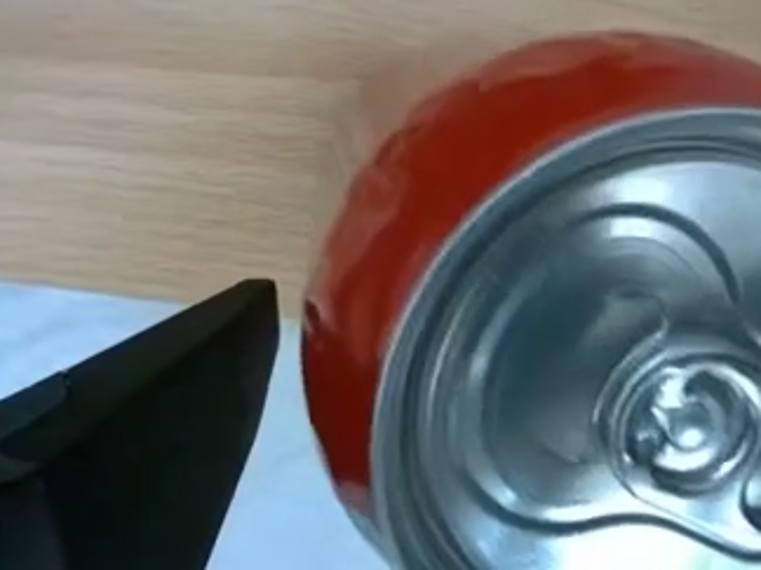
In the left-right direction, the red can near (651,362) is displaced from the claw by 6 mm to the right.
